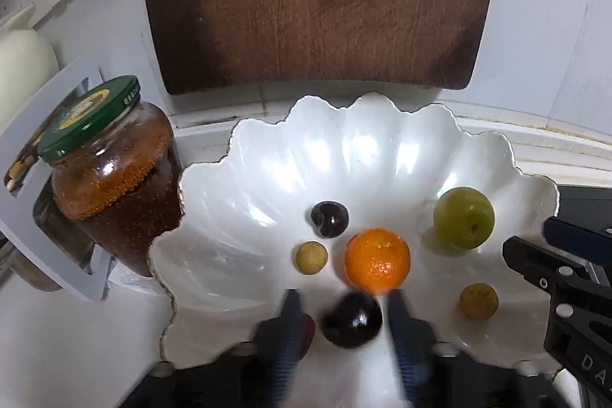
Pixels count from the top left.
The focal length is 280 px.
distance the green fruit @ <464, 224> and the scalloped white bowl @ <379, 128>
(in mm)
120
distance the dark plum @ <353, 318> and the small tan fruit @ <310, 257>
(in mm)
90
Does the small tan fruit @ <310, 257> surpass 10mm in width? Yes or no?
Yes
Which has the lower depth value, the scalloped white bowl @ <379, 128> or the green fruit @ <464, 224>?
green fruit
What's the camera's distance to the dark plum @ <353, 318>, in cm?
10.6
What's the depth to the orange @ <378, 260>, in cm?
17.2
